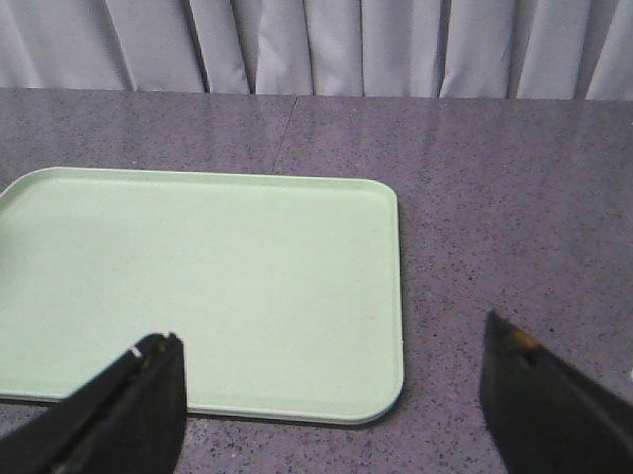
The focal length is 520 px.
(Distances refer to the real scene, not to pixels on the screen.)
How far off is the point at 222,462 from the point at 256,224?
216 mm

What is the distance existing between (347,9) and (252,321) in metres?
0.438

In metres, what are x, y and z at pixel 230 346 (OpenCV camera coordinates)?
(-0.059, 0.075, 0.360)

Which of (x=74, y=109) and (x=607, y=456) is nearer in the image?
(x=607, y=456)

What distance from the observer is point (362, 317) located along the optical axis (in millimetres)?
378

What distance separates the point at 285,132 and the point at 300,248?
0.762 ft

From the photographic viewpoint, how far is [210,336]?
0.367m

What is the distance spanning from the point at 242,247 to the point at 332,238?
7.7 centimetres

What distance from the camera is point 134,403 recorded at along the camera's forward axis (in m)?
0.091

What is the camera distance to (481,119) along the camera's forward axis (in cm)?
64.0

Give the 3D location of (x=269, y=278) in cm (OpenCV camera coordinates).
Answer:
(-3.7, 3.3, 41.2)

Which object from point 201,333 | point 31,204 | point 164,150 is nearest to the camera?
point 201,333

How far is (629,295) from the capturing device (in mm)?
393

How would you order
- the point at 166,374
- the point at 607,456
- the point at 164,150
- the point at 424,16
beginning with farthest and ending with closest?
the point at 424,16 → the point at 164,150 → the point at 166,374 → the point at 607,456

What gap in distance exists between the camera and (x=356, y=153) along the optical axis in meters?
0.578

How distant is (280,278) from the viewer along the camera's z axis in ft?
1.350

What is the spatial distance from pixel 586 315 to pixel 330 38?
459mm

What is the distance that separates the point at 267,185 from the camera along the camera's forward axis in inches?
20.28

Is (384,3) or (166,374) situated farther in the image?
(384,3)

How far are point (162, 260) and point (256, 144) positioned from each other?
0.721 feet

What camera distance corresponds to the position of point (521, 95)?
68.5 cm

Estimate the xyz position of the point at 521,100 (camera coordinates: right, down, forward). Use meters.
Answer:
(0.267, -0.179, 0.681)

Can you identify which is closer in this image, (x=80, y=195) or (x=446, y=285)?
(x=446, y=285)
